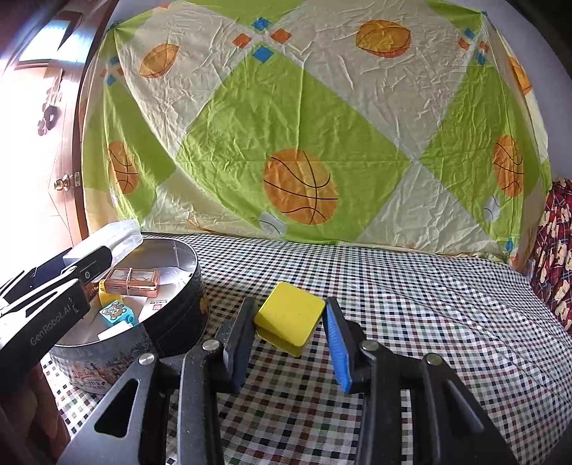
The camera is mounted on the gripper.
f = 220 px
Query: If this photo were cropped to just its left half, would most of the copper-coloured case seen at [132, 281] survive the crop?
Result: yes
Query: If the camera pans right, will the copper-coloured case seen at [132, 281] drift toward the middle of the frame?
Result: no
